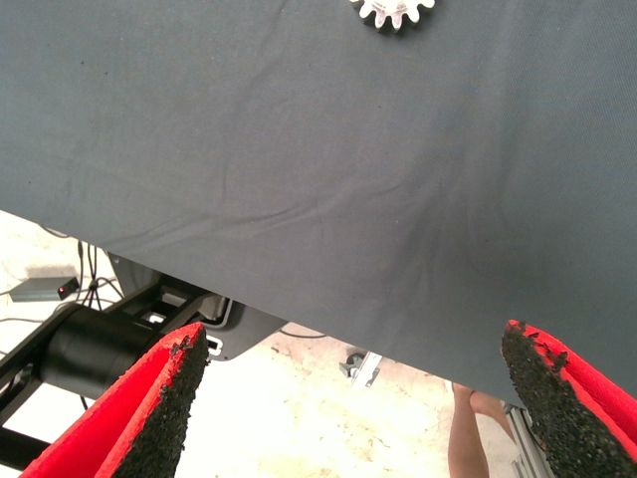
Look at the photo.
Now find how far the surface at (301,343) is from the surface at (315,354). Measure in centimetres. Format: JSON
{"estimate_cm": 7}
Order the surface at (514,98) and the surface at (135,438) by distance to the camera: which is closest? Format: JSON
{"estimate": "surface at (135,438)"}
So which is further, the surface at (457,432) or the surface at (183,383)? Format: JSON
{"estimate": "surface at (457,432)"}
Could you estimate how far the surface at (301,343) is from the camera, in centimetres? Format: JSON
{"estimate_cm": 142}
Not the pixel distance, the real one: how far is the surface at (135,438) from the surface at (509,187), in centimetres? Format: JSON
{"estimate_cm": 26}
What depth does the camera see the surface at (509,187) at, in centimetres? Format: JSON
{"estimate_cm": 26}
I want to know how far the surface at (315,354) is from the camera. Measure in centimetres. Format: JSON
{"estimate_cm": 143}
